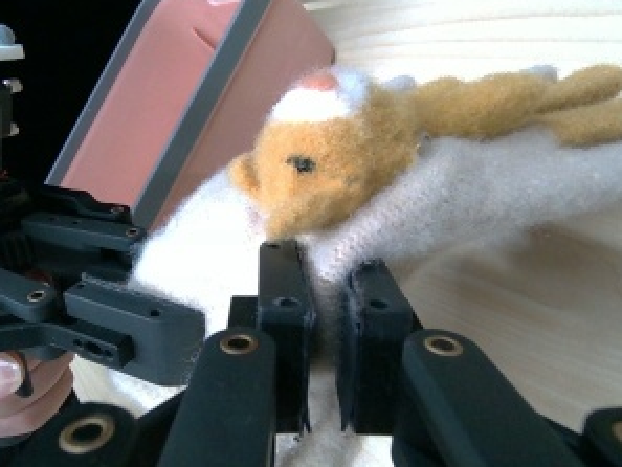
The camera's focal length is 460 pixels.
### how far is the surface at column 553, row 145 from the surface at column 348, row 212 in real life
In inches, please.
1.9 inches

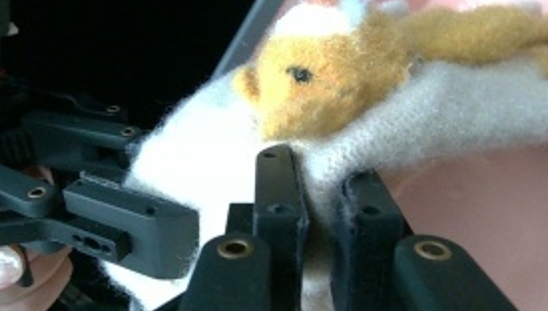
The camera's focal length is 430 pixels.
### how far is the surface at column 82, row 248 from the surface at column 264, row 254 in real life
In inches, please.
3.4 inches

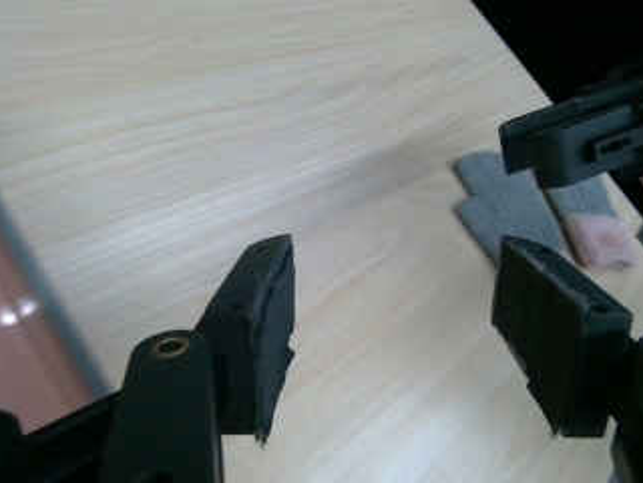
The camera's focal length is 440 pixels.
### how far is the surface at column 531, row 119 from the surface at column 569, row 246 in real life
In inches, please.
9.8 inches

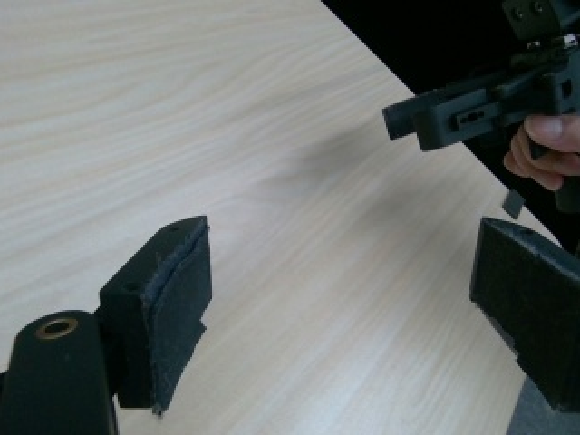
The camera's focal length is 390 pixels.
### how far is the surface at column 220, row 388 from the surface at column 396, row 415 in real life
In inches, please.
4.5 inches

